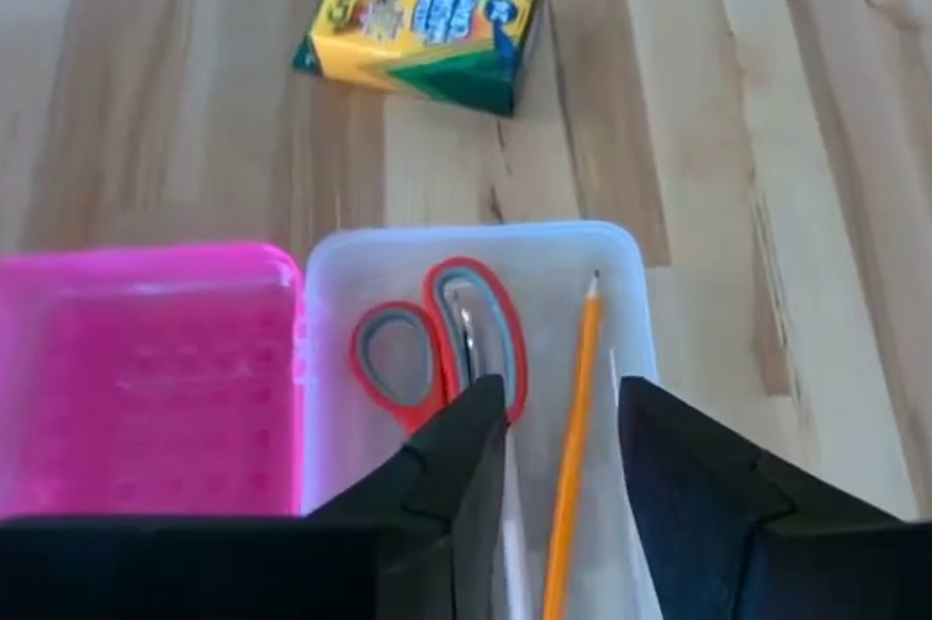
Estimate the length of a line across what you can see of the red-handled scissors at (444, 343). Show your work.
Physical span ≈ 7.2 cm
Opposite edges: (352, 355), (522, 334)
Span in pixels = √((522 − 352)² + (355 − 334)²) = 171 px
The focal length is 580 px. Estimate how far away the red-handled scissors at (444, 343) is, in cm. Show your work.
Distance from the camera = focal length × physical span / span in pixels = 580 × 7.2 / 171 = 24.4 cm
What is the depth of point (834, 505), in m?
0.06
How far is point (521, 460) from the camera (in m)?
0.24
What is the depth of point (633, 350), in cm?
24.5
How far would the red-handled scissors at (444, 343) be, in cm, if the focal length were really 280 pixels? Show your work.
Distance from the camera = focal length × physical span / span in pixels = 280 × 7.2 / 171 = 11.8 cm
